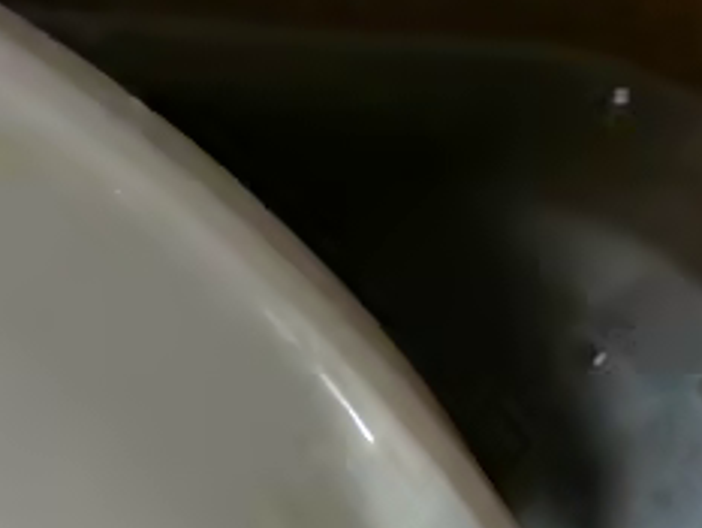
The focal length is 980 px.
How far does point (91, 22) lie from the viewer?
9.3 centimetres

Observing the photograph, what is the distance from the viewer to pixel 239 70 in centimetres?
9.1

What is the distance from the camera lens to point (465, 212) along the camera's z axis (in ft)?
0.293

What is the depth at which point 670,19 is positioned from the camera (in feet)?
0.279

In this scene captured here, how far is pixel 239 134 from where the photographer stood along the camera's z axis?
92 mm

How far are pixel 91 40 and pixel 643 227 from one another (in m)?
0.052

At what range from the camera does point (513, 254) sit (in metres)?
0.089

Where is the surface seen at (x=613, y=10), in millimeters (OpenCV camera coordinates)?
(23, -23, 86)

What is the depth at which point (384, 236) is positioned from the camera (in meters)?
0.092

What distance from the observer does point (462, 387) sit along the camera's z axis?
9.5 centimetres

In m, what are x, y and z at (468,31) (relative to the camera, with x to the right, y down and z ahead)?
(0.011, -0.021, 0.088)

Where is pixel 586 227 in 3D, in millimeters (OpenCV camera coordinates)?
(21, -3, 87)

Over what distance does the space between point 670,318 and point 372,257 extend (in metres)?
0.028

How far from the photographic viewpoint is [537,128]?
8.6 cm
